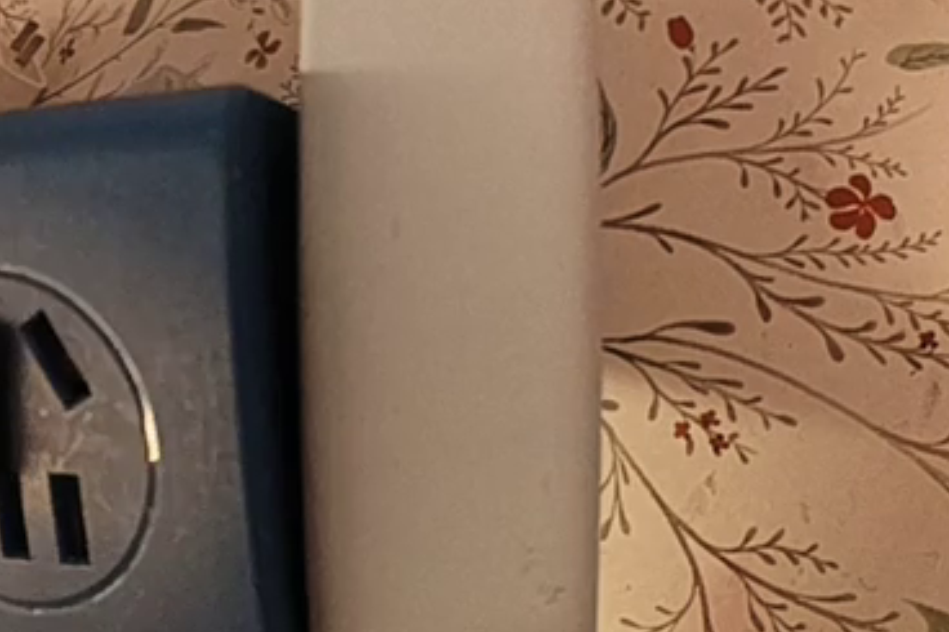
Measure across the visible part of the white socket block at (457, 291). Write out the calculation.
Real size ≈ 2.4 cm
Edge pixels: (305, 291), (591, 291)
Apparent size = 591 − 305 = 286 px
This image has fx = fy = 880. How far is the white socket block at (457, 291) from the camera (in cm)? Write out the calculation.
Depth = focal length × real size ÷ apparent size = 880 × 2.4 ÷ 286 = 7.4 cm
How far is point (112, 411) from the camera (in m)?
0.07
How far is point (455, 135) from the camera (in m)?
0.07
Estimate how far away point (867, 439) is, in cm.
15.8
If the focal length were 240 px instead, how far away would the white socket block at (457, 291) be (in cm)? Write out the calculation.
Depth = focal length × real size ÷ apparent size = 240 × 2.4 ÷ 286 = 2.0 cm
